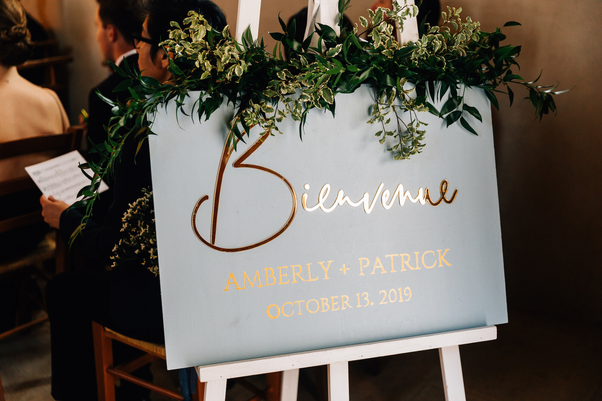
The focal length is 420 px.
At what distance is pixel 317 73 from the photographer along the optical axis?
0.80 meters

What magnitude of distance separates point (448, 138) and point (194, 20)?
0.60m

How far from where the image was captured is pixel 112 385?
1320mm

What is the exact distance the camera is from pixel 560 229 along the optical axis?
81.3 inches

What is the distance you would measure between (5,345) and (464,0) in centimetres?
289

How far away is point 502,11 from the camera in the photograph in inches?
80.7

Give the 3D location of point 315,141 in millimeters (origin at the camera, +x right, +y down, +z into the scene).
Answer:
(31, -125, 890)

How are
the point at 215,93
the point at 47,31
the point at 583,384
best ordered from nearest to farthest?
the point at 215,93 < the point at 583,384 < the point at 47,31

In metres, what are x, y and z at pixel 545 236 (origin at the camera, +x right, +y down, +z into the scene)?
(1.23, 0.18, 2.11)

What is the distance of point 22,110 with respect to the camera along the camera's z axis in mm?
2270

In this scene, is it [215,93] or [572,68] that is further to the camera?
[572,68]

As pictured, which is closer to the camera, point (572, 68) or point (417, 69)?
point (417, 69)

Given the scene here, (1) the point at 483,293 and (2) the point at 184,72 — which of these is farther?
(1) the point at 483,293

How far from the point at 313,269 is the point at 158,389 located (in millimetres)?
684

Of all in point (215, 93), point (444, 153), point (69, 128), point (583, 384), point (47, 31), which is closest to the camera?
point (215, 93)

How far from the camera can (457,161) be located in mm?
981

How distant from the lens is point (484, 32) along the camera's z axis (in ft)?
2.98

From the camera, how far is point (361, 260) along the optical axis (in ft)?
3.07

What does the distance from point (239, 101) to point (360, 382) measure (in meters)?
1.36

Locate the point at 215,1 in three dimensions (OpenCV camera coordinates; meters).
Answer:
(-0.56, -1.30, 2.75)

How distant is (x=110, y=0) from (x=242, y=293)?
2.87 meters

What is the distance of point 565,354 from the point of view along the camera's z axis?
1.86m

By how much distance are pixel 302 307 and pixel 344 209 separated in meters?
0.23
